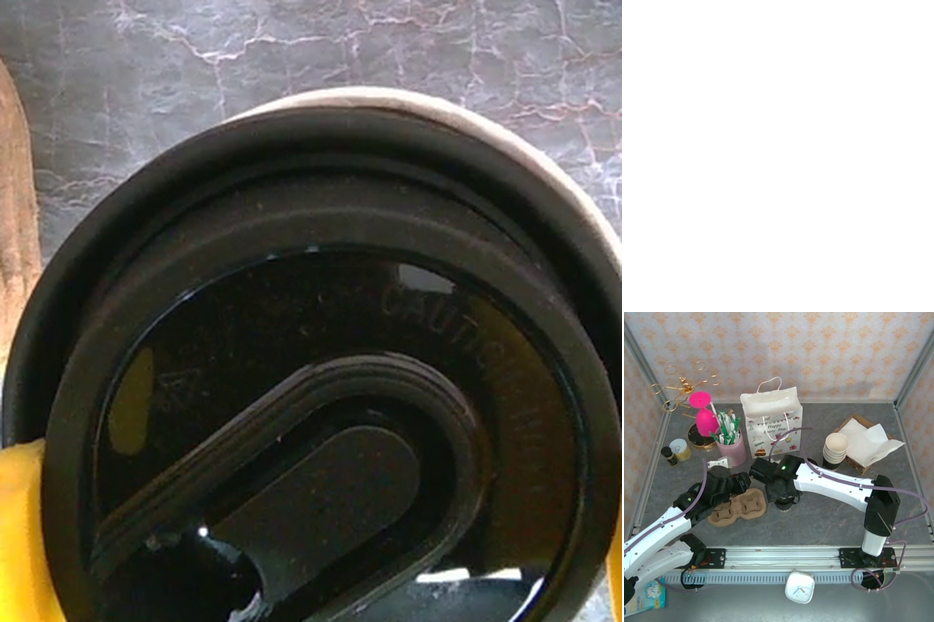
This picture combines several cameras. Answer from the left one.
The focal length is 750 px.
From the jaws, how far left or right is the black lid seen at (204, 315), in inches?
0.6 in to the left
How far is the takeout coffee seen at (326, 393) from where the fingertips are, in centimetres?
1.7 cm
